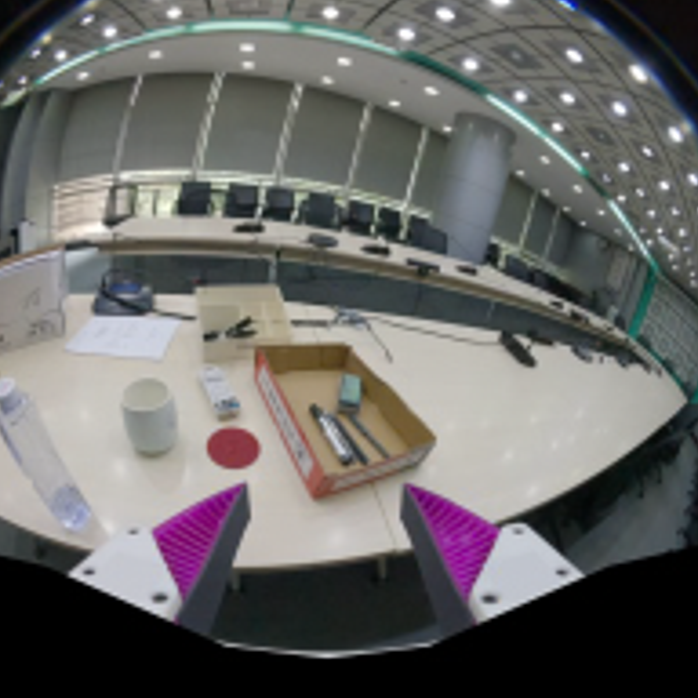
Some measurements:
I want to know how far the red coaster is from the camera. About 48.5 cm
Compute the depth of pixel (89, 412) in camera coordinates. About 43.1 cm
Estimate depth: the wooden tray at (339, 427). About 57.6 cm
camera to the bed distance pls I don't see the bed anywhere in the frame.
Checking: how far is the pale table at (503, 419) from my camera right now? About 76.3 cm
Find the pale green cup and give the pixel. (150, 416)
